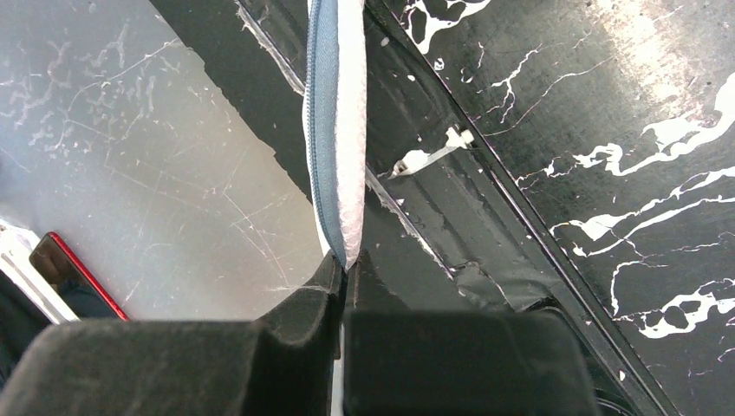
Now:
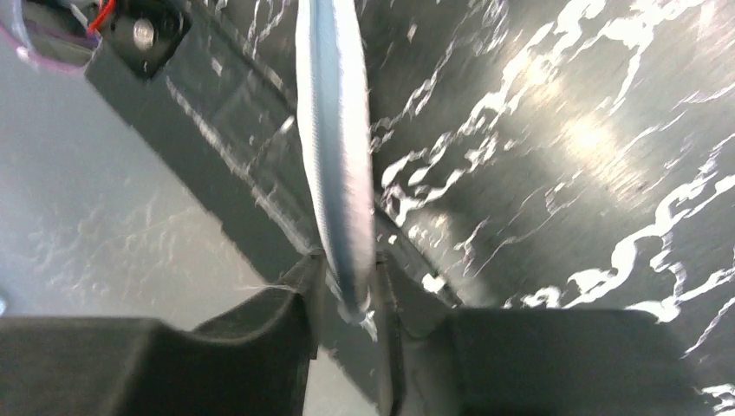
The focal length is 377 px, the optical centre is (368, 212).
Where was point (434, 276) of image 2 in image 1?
[462, 125]
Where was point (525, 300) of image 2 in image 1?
[577, 158]
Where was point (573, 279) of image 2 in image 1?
[648, 129]
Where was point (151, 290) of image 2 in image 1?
[135, 149]
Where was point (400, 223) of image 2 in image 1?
[422, 52]
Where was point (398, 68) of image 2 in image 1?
out of view
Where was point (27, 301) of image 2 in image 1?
[14, 162]
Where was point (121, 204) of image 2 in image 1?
[91, 41]
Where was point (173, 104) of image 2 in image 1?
out of view
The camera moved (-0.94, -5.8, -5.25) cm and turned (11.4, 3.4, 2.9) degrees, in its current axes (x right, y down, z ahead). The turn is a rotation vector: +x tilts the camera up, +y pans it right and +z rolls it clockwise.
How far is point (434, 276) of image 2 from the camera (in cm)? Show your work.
Same point in image 1: (462, 125)
Lens distortion: small
Without the rotation = (462, 125) rotated by (-11.4, -3.4, -2.9) degrees = (434, 198)
Shift in y = 198 - 276 = -78 px
Pixels from centre = 198 - 212 = -14 px
Depth = (focal length × move down - pixels from centre × move ahead) / shift = (377 × (-5.8) - (-14) × (-5.25)) / (-78) = (-2186.6 - 73.5) / (-78) = -2260.1 / (-78) = 29.0 cm
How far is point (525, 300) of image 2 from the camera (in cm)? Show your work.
Same point in image 1: (577, 158)
Lens distortion: small
Without the rotation = (577, 158) rotated by (-11.4, -3.4, -2.9) degrees = (546, 224)
Shift in y = 224 - 300 = -76 px
Pixels from centre = 224 - 212 = 12 px
Depth = (focal length × move down - pixels from centre × move ahead) / shift = (377 × (-5.8) - 12 × (-5.25)) / (-76) = (-2186.6 - (-63)) / (-76) = -2123.6 / (-76) = 27.9 cm
